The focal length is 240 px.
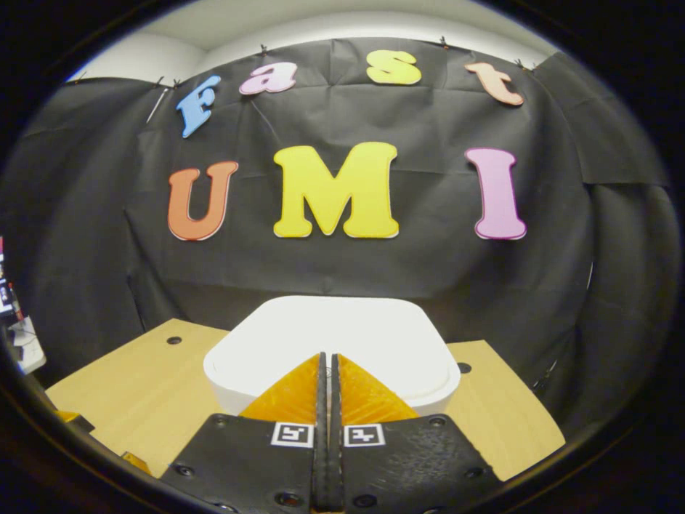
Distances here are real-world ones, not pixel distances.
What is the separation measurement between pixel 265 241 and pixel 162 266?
18.56 inches

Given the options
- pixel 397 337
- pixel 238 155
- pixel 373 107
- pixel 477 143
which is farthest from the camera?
pixel 238 155

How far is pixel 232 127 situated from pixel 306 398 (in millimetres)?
886

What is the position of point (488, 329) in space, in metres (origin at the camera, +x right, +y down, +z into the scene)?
(0.476, 0.261, 0.607)

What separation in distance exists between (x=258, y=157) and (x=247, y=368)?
2.265ft

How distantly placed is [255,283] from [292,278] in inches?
4.76

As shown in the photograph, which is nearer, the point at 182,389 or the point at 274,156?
the point at 182,389

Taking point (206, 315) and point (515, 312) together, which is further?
point (206, 315)

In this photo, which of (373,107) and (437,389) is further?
(373,107)

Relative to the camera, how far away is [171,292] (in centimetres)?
70.9

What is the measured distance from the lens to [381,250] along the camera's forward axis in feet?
2.045

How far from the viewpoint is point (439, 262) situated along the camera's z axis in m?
0.593

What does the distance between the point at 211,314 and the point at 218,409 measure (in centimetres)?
44.1

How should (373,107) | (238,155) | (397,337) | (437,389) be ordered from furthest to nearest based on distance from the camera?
(238,155)
(373,107)
(397,337)
(437,389)

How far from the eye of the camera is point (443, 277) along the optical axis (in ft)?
1.955

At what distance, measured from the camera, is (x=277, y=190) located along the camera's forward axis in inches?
25.18

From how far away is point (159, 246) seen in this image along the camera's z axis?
2.235 feet

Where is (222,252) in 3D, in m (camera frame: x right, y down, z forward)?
(-0.377, -0.018, 0.664)

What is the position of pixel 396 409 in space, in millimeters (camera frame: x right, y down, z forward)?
(25, 77, 80)

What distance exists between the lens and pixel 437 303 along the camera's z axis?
61.4 centimetres

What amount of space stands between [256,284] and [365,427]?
26.01 inches

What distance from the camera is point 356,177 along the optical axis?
0.604 metres

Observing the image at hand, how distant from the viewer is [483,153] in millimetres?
516
